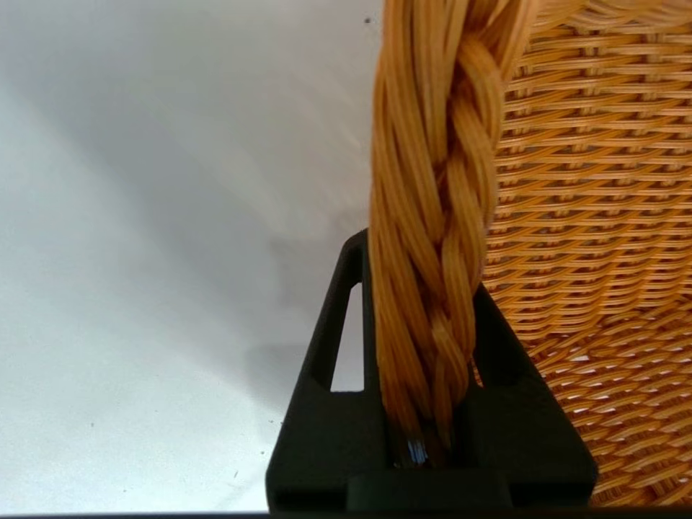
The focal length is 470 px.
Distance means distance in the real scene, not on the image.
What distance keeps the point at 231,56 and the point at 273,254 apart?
0.065 m

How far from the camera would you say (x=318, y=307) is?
18.2 centimetres

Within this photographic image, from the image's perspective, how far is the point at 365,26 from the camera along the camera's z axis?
0.453ft

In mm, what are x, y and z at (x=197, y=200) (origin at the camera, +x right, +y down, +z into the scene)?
(-47, -19, 150)

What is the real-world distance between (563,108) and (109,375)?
18.0 cm

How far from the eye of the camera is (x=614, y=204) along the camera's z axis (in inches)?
6.33

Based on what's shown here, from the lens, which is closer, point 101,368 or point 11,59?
point 11,59

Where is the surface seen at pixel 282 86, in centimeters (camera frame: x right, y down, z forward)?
(-1.9, -5.2, 14.0)

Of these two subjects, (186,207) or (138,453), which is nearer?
(186,207)

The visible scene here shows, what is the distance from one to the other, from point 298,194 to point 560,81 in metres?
0.090

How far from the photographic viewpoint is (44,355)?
0.530ft

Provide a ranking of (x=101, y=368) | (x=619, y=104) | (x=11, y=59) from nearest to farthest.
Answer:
(x=11, y=59) → (x=619, y=104) → (x=101, y=368)

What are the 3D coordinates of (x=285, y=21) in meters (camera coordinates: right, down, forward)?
(-0.017, -0.067, 0.132)

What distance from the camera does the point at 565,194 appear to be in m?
0.156

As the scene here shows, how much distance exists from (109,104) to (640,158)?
0.552 feet

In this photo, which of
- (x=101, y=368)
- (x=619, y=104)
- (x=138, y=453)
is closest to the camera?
(x=619, y=104)

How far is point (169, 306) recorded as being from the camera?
165 mm

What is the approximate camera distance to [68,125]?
0.429 feet

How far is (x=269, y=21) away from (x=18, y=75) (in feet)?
0.216

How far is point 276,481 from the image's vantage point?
0.215 ft

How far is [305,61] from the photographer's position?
0.454ft

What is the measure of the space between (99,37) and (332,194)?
0.079 meters

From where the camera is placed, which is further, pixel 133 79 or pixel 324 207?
pixel 324 207
